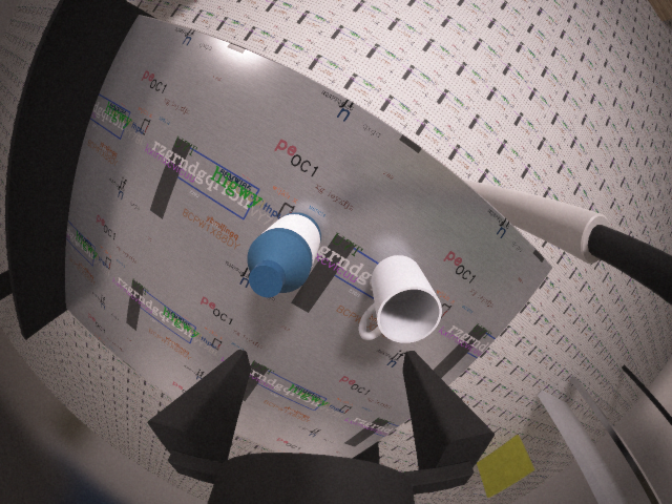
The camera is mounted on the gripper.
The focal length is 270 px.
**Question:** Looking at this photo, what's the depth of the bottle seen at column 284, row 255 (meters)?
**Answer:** It's roughly 0.241 m from the lens.

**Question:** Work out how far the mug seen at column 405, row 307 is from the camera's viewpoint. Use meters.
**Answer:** I'd say 0.359 m.

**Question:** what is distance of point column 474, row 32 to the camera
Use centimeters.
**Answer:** It's roughly 76.4 cm from the lens.

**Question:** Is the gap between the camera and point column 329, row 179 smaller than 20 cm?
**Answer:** no

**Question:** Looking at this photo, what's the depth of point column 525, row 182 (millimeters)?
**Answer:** That's 956 mm.

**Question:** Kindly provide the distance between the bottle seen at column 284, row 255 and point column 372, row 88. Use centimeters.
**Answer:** Approximately 91.4 cm.

